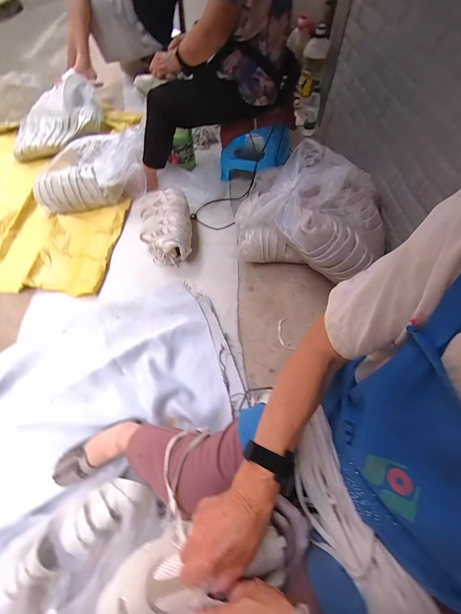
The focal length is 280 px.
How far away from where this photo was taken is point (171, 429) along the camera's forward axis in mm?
558

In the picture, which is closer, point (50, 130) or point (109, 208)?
point (109, 208)

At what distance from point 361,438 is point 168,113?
1370mm

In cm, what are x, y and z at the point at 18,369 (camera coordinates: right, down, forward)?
(-68.0, 20.0, 89.7)

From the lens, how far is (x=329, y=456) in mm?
410

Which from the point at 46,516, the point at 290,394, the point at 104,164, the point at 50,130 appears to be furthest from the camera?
the point at 50,130

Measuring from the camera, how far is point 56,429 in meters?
0.765

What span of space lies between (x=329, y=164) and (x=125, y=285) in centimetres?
85.7

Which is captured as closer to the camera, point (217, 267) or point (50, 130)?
point (217, 267)

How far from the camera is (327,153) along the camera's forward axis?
3.230ft

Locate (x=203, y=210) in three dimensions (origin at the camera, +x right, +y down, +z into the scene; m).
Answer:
(-0.125, -0.450, 1.310)

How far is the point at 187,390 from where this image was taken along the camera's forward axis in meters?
0.835

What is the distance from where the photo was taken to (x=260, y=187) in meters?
1.200

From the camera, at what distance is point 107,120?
175.7 centimetres

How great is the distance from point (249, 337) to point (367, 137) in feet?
3.194

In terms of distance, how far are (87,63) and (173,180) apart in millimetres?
1356

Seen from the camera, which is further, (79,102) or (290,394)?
(79,102)

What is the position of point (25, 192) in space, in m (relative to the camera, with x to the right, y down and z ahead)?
(-1.036, -0.581, 1.416)

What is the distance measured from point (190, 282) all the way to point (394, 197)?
796 mm

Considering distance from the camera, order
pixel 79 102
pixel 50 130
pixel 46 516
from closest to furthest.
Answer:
pixel 46 516 → pixel 50 130 → pixel 79 102

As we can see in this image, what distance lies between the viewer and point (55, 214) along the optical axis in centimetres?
129.4

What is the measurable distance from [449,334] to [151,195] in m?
1.213

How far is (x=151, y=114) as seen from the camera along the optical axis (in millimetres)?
1194
